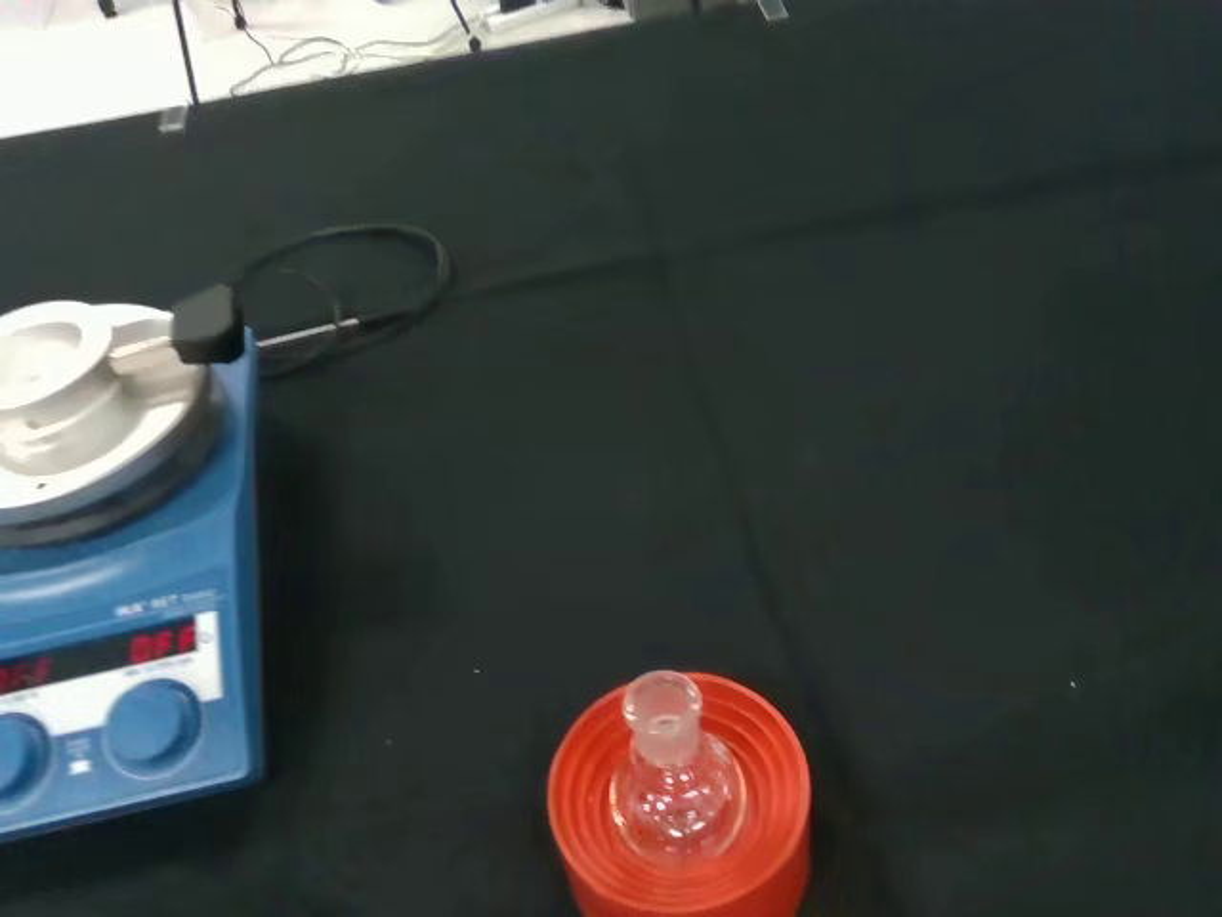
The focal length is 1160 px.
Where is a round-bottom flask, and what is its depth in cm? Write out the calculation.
Pixel: (671, 788)
Edges: (616, 777), (730, 754)
Span in the image = √((730 − 616)² + (777 − 754)²) = 116 px
Actual span ≈ 4.2 cm
Distance from the camera = focal length × actual span / span in the image = 1160 × 4.2 / 116 = 42.0 cm
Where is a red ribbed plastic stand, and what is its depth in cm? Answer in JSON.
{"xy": [692, 889], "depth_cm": 40.2}
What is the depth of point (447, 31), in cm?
291.2
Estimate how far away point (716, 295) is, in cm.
71.0
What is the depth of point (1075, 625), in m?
0.515
